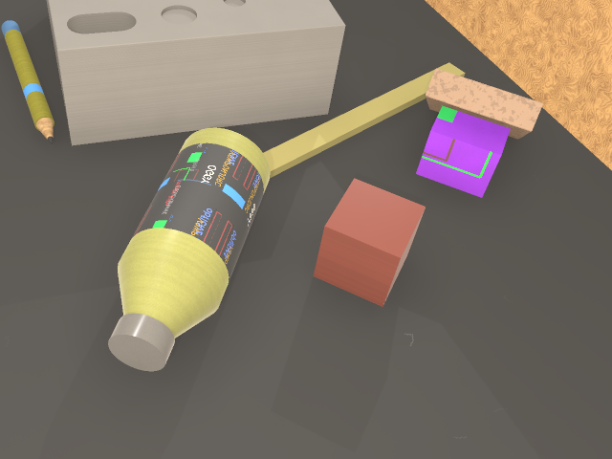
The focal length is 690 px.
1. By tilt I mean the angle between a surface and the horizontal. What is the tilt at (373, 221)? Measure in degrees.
Roughly 0°.
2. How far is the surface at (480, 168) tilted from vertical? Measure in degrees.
Roughly 0°.
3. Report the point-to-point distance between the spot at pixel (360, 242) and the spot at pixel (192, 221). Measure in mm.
Roughly 93 mm.
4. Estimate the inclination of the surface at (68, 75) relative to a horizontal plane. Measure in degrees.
Roughly 90°.
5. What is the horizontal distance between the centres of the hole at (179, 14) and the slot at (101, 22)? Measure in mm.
Roughly 51 mm.
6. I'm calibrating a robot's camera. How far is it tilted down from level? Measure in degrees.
Roughly 47°.
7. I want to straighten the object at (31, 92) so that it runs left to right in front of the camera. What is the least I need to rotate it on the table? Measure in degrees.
Roughly 64°.
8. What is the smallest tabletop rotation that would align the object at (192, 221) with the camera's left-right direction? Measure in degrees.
Roughly 77°.
